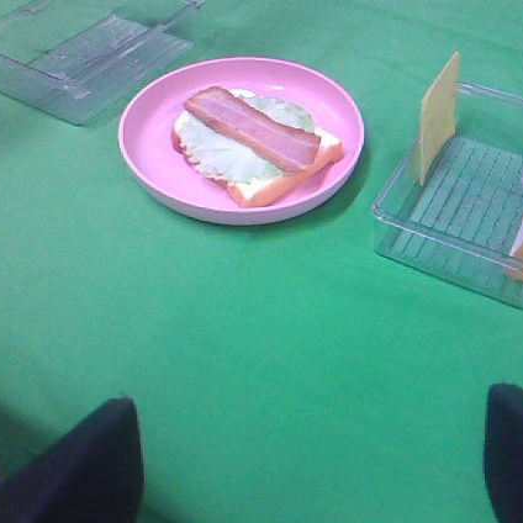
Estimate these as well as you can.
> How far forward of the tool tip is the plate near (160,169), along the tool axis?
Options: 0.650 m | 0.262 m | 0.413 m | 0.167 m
0.413 m
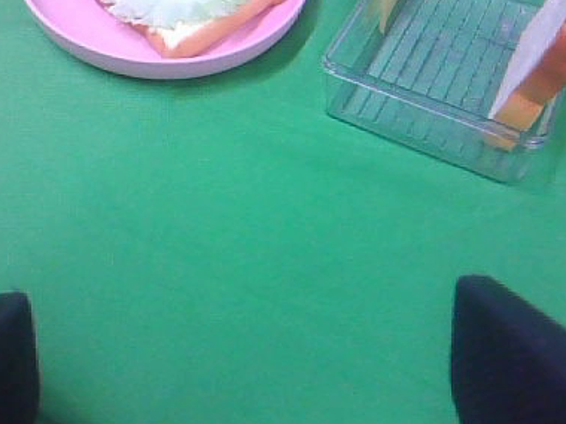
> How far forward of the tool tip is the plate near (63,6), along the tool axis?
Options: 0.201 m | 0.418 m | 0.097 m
0.418 m
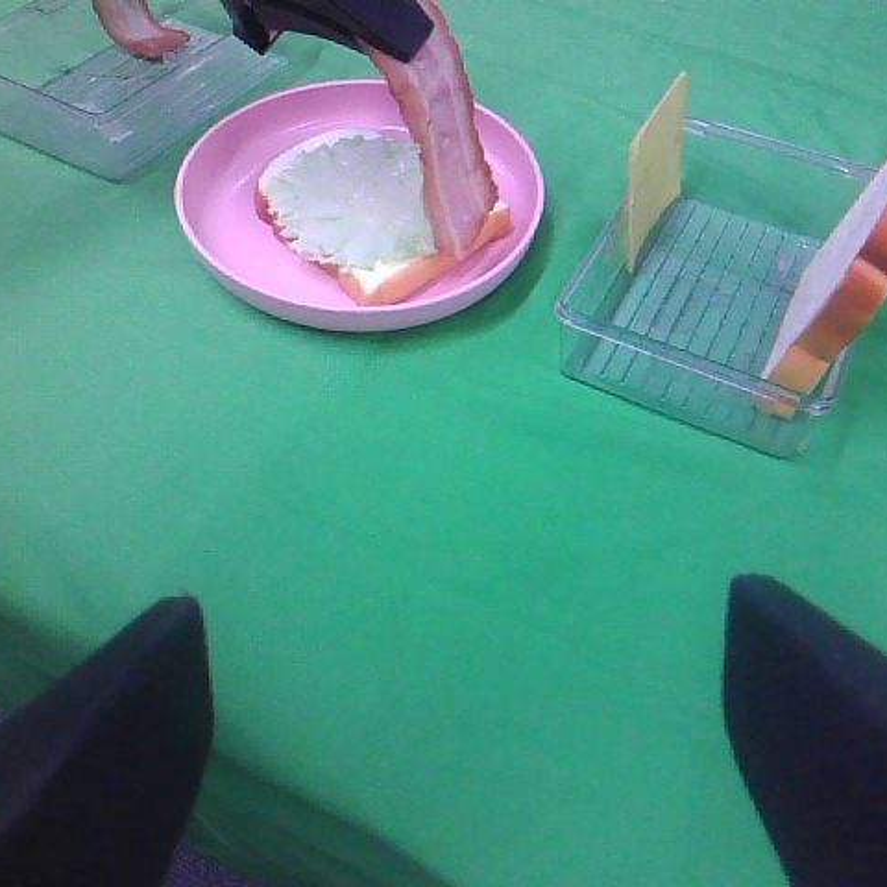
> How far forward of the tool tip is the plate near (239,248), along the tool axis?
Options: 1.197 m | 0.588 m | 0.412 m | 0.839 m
0.412 m
